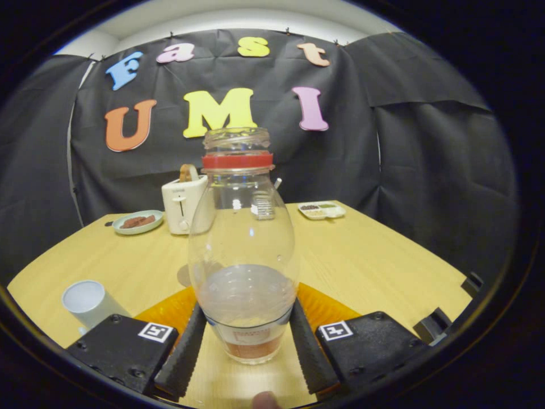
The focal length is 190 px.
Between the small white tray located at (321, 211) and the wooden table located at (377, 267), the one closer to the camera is the wooden table.
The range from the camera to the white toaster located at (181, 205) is 44.9 cm.
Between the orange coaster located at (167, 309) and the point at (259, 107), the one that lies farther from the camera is the point at (259, 107).
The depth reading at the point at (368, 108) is 84.3 cm.
